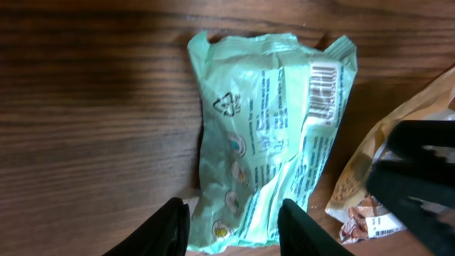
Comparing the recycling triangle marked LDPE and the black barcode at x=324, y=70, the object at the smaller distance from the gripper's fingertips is the recycling triangle marked LDPE.
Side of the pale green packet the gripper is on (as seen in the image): left
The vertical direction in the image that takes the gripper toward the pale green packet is up.
